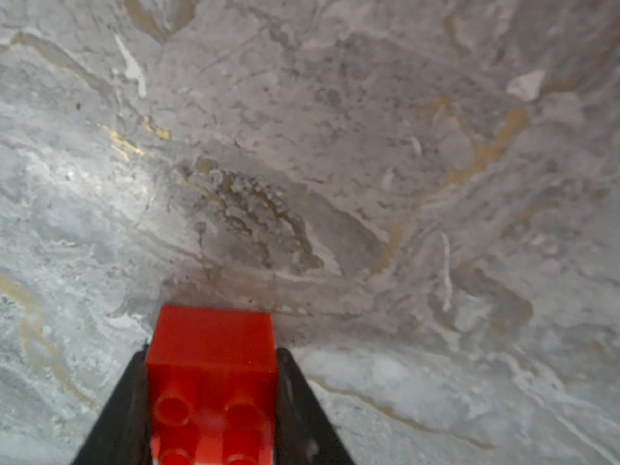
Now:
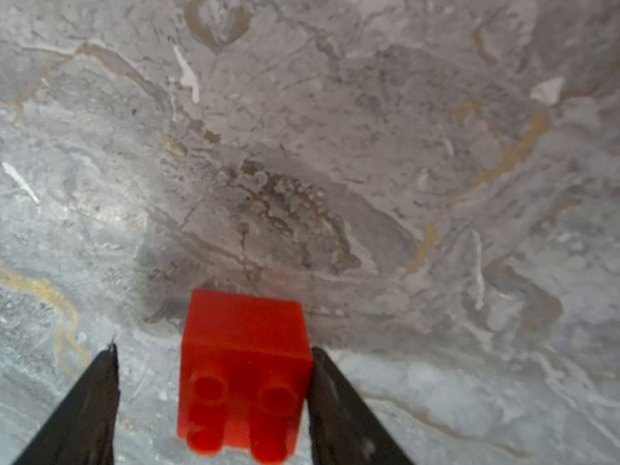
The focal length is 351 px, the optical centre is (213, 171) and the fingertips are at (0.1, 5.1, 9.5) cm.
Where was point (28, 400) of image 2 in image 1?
[1, 386]
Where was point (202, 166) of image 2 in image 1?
[154, 164]
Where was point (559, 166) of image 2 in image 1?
[536, 166]
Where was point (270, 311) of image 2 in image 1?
[235, 325]
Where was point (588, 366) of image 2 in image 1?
[558, 367]
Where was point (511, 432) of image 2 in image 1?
[476, 426]
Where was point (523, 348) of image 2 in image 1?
[491, 349]
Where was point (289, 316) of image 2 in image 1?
[254, 329]
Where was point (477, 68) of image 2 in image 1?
[448, 60]
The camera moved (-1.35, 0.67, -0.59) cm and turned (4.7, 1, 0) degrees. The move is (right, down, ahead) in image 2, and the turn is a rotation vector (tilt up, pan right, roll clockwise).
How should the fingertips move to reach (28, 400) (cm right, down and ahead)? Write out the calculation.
Same point in image 1: (1, 386)
Lens distortion: small
Corrected for the turn = (1, 386) rotated by (-4.7, -1, 0) degrees = (-20, 431)
Disparity in x = -20 - 28 = -48 px
Pixels from centre = -20 - 213 = -233 px
Depth = (focal length × move right - pixels from centre × move ahead) / disparity = (351 × (-1.35) - (-233) × (-0.59)) / (-48) = (-473.85 - 137.47) / (-48) = -611.32 / (-48) = 12.7 cm
Right of the camera ≈ -6.7 cm
Down from the camera ≈ 7.7 cm
Offset = (right, down, depth) - fingertips = (-6.7, 7.7, 12.7) - (0.1, 5.1, 9.5) = (-6.8, 2.6, 3.2) cm
If I closed now, would that point be between the fingertips? no
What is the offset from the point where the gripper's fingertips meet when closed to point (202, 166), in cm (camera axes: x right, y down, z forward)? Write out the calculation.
Same point in image 1: (154, 164)
Lens distortion: small
Corrected for the turn = (154, 164) rotated by (-4.7, -1, 0) degrees = (148, 193)
Disparity in x = 148 - 202 = -54 px
Pixels from centre = 148 - 213 = -65 px
Depth = (focal length × move right - pixels from centre × move ahead) / disparity = (351 × (-1.35) - (-65) × (-0.59)) / (-54) = (-473.85 - 38.35) / (-54) = -512.2 / (-54) = 9.5 cm
Right of the camera = (x - centre x) × depth / focal length = (202 - 213) × 9.5 / 351 = -0.3 cm
Down from the camera = (y - centre y) × depth / focal length = (166 - 171) × 9.5 / 351 = -0.1 cm
Offset = (right, down, depth) - fingertips = (-0.3, -0.1, 9.5) - (0.1, 5.1, 9.5) = (-0.4, -5.2, 0.0) cm
If I closed now, would that point be between the fingertips? no
